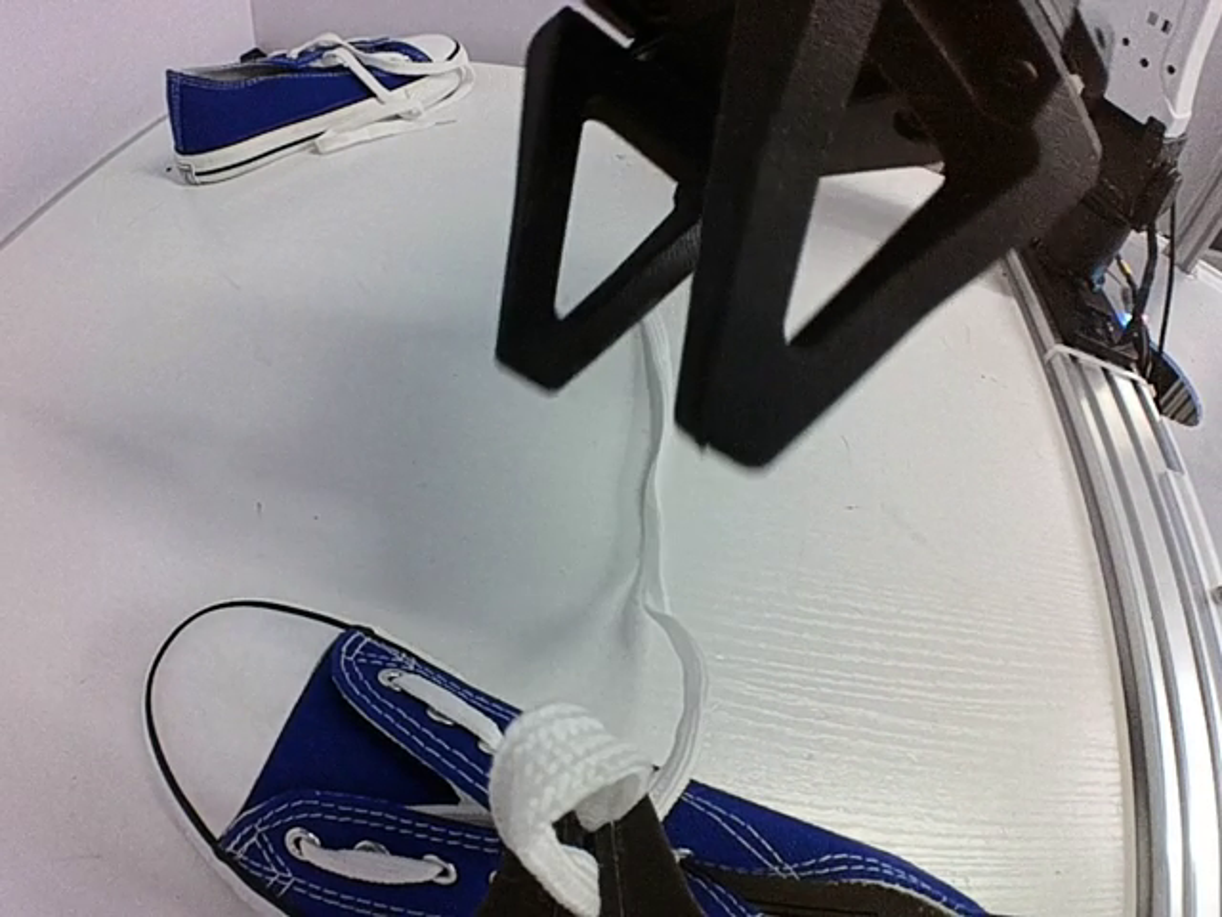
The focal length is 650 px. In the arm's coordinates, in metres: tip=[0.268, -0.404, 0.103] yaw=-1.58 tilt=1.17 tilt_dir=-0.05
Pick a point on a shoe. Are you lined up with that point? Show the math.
Shoe: at (340, 774)
Spot straight below the gripper: (561, 841)
Offset right in the image ≈ -0.057 m
Offset up in the image ≈ 0.006 m
Image right, in the arm's axes = (cos(yaw), sin(yaw)) = (cos(-1.58), sin(-1.58)) = (-0.009, -1.000)
Image up, in the arm's axes = (-sin(yaw), cos(yaw)) = (1.000, -0.009)
Move = offset right * image right + offset up * image up = -0.057 * (-0.009, -1.000) + 0.006 * (1.000, -0.009) = (0.007, 0.057) m
Goal = tip + move = (0.268, -0.404) + (0.007, 0.057) = (0.275, -0.347) m
Length of the move = sqrt(0.007^2 + 0.057^2) = 0.057 m
Lined up (within 0.02 m)? 0.057 >= 0.02, so no
